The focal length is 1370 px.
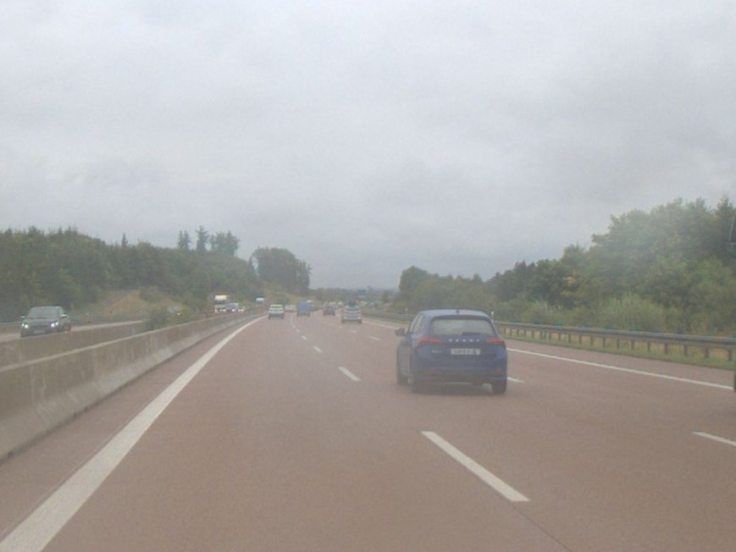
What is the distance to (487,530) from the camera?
956cm

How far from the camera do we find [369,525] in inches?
386

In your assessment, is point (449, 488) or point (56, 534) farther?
point (449, 488)

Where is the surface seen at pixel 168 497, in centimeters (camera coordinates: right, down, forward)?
(-162, 171, 1100)

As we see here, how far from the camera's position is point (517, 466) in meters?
13.6

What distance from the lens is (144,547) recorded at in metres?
8.71

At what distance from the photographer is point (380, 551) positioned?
8749 mm

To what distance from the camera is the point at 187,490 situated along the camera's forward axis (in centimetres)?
1136

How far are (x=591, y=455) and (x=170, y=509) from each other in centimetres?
586

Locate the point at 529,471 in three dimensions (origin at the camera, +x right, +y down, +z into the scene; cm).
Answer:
(153, 177, 1309)

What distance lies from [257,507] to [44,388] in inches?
261

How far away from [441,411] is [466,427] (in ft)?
8.83

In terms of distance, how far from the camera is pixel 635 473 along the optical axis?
43.1 ft

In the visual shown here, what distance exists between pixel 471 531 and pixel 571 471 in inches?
149

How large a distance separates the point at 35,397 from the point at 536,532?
8.11m

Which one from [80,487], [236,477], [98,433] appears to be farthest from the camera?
[98,433]

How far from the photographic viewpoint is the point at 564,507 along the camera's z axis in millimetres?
10728

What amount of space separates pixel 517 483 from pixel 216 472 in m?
2.79

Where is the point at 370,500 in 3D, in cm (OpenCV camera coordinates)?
(2, 173, 1102)

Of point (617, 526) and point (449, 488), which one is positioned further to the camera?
point (449, 488)

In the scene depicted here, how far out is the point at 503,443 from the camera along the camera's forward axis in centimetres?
1595

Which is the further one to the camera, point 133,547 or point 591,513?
point 591,513

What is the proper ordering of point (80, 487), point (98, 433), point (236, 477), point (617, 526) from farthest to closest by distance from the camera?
1. point (98, 433)
2. point (236, 477)
3. point (80, 487)
4. point (617, 526)
